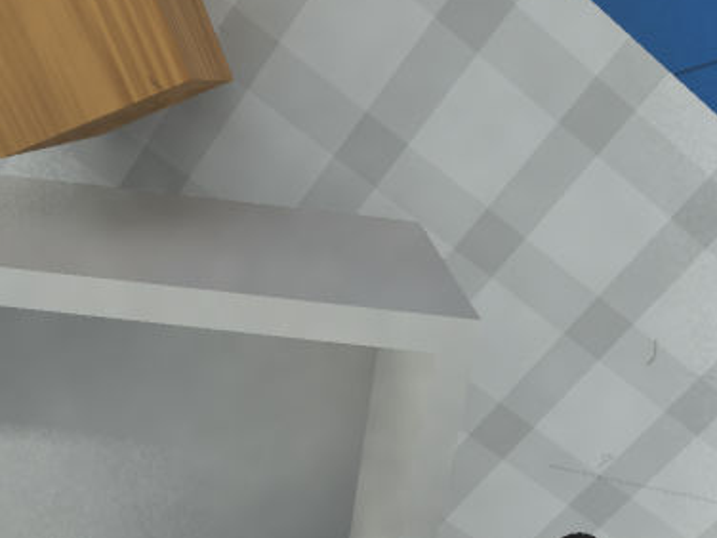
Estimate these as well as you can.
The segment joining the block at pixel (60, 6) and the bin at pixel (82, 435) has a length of 3 inches.
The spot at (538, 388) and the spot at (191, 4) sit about 4 inches from each other.
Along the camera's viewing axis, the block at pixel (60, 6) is 3 inches out.
